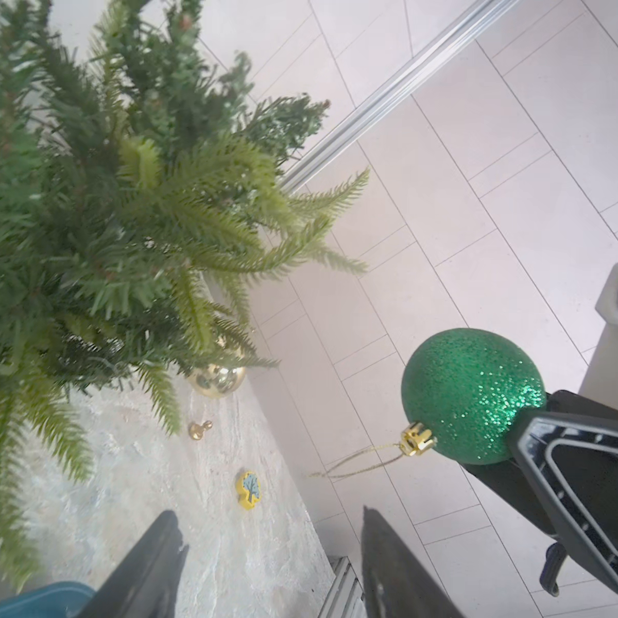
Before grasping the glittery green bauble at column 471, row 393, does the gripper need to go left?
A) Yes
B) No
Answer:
B
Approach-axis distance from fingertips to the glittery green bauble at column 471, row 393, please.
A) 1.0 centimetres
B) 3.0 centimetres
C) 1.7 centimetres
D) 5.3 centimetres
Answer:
D
